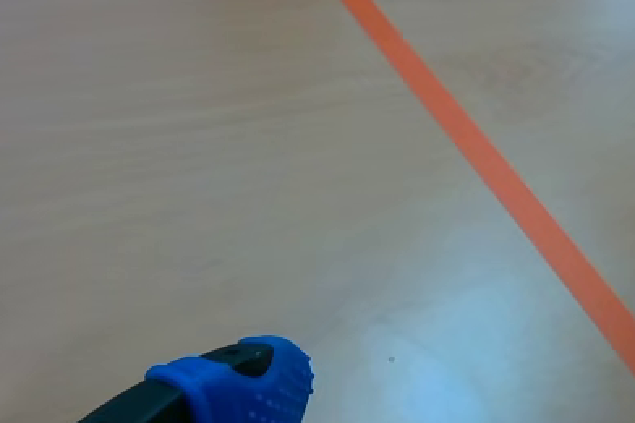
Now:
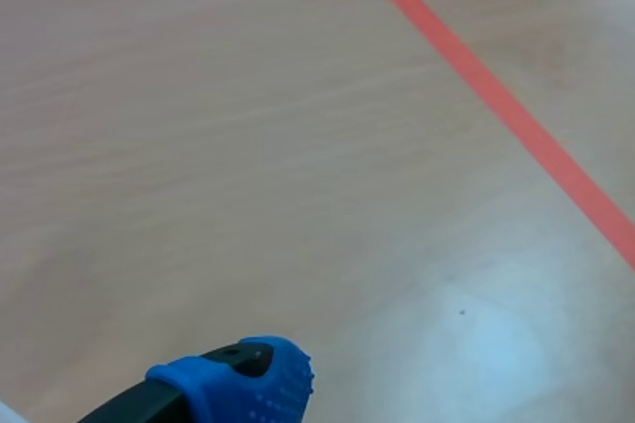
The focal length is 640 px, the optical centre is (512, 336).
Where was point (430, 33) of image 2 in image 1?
[385, 44]
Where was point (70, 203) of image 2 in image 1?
out of view
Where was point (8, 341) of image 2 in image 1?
out of view
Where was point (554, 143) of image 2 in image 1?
[512, 172]
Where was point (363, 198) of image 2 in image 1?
[291, 221]
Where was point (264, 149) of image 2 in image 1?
[183, 159]
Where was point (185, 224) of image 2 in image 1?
[77, 240]
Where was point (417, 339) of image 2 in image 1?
[337, 389]
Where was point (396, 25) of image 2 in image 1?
[348, 33]
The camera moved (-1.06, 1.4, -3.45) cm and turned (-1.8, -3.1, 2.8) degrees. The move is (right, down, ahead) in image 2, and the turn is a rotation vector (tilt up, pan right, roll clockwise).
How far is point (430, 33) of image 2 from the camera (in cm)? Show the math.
Match in image 1: (385, 44)
Lens distortion: small
Corrected for the turn = (385, 44) rotated by (1.8, 3.1, -2.8) degrees = (404, 28)
Parallax in x = 404 − 430 = -26 px
Pixels from centre = 404 − 512 = -108 px
Depth = (focal length × move right − pixels from centre × move ahead) / parallax = (640 × (-1.06) − (-108) × (-3.45)) / (-26) = (-678.4 − 372.6) / (-26) = -1051 / (-26) = 40.4 cm
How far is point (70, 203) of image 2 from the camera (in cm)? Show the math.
Match in image 1: out of view, so can't triangulate
Estimated depth ≈ 30.0 cm
